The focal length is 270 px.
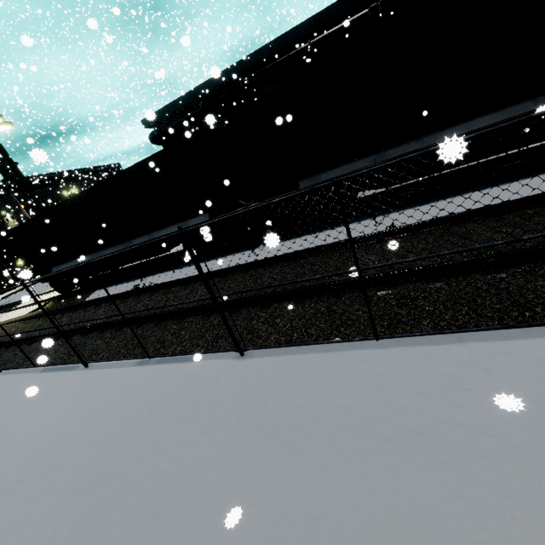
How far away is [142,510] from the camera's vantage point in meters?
3.00

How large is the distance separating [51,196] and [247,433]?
202 feet

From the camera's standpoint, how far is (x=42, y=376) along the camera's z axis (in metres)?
6.54

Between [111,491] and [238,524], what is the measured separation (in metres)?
1.86

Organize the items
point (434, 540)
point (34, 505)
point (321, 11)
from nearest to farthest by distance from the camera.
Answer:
point (434, 540), point (34, 505), point (321, 11)

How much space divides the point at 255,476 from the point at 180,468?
929mm

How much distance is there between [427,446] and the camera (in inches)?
101

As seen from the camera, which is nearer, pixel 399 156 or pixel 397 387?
pixel 397 387

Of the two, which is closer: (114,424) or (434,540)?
(434,540)

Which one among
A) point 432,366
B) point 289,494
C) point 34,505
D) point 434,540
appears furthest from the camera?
point 34,505

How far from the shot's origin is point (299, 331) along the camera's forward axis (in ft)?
14.1

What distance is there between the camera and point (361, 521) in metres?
2.26

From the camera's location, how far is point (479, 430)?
2.52m

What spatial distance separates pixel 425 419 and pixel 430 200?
6.36 metres

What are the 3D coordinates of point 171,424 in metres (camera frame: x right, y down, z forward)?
(-1.34, 2.02, 3.63)

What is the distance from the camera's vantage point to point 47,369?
22.5ft

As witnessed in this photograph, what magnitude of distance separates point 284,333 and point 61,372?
562 centimetres

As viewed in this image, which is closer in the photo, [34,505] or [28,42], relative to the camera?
[34,505]

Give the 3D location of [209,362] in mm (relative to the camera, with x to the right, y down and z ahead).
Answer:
(-1055, 1494, 4531)

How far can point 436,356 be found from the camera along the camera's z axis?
3113mm

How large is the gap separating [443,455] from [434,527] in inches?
23.0

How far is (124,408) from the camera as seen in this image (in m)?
4.24

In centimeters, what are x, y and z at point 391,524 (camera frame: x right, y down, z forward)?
(95, 201, 217)
